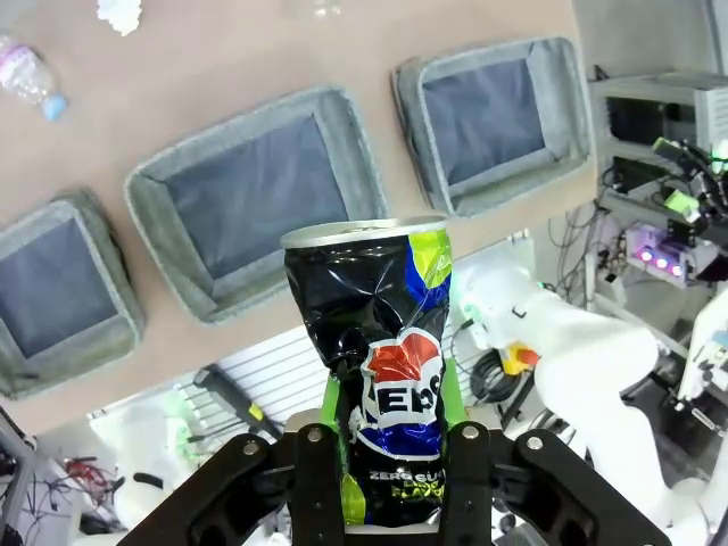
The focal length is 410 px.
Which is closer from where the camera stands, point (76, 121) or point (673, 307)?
point (76, 121)

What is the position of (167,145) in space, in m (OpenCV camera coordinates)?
(-0.258, -0.173, 0.467)

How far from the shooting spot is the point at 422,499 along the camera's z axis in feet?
0.389

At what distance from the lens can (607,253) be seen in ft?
6.975

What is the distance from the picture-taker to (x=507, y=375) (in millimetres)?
1002

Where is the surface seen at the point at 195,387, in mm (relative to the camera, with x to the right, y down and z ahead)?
(-350, 216, 762)

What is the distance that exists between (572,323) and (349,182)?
442 mm

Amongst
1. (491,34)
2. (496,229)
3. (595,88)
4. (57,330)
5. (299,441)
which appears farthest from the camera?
(595,88)

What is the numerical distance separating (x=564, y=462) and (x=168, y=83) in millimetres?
545

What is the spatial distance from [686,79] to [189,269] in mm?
2598

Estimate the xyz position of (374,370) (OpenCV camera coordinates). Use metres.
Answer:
(0.002, 0.027, 0.122)

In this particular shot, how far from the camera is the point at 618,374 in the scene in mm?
554

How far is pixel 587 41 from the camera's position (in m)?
1.633

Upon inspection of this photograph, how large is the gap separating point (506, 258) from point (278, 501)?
844mm

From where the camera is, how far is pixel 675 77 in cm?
171.5

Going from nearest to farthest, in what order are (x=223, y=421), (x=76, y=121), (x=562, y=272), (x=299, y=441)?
(x=299, y=441)
(x=76, y=121)
(x=223, y=421)
(x=562, y=272)

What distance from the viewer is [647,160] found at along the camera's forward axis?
1453 mm

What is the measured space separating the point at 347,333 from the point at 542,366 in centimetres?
56.2

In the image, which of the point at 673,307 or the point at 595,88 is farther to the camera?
the point at 673,307

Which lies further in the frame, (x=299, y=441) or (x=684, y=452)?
(x=684, y=452)

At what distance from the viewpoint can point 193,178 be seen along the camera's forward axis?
48.9cm

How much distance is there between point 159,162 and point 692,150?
0.672m

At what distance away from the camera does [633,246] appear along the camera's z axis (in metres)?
2.149
